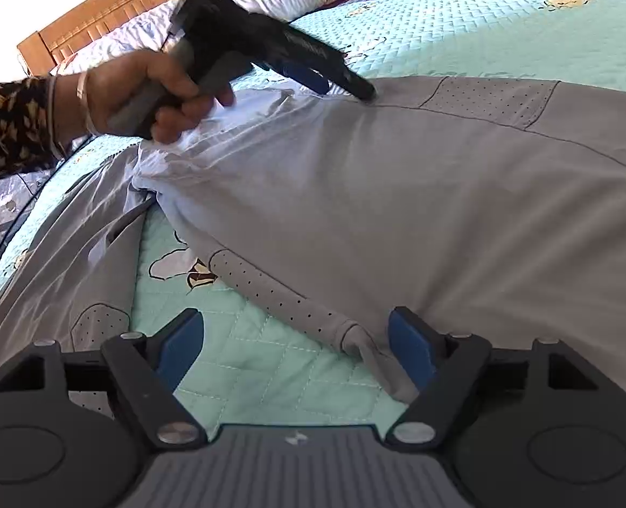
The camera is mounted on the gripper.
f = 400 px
Question: Please identify which of the spot at [555, 47] and the spot at [463, 305] is nearest the camera.
Answer: the spot at [463, 305]

Question: For this image, determine the depth of the spot at [399, 200]. Answer in cm. A rough figure will do.
Answer: 20 cm

Question: which is nearer, the spot at [399, 180] or the spot at [577, 257]
Answer: the spot at [577, 257]

Question: Does the spot at [537, 357] lie beyond 3 cm of the camera? (yes/no)
Answer: yes

